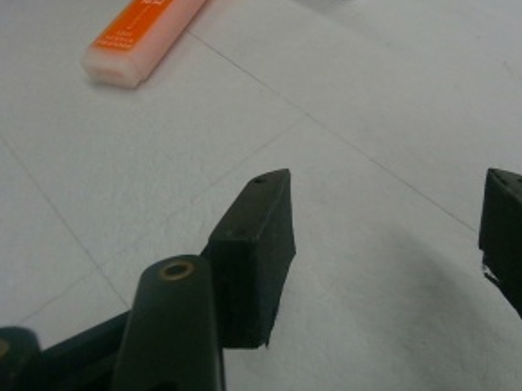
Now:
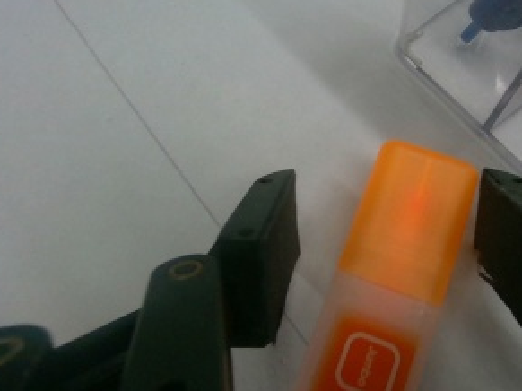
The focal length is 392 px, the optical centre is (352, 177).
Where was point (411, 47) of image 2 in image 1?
out of view
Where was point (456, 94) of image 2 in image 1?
out of view
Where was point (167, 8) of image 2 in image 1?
out of view
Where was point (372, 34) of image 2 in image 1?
out of view
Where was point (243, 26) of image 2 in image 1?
out of view
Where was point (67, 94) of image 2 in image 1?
out of view
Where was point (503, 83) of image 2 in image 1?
out of view
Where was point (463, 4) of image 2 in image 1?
out of view
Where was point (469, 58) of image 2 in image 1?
out of view
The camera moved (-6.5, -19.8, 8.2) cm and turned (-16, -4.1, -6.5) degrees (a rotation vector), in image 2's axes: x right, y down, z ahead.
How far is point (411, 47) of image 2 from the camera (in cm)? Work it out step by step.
Same point in image 1: out of view, so can't triangulate
Depth by eye ≈ 12.9 cm
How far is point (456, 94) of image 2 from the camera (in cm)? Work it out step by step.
Same point in image 1: out of view, so can't triangulate
Depth by eye ≈ 12.3 cm
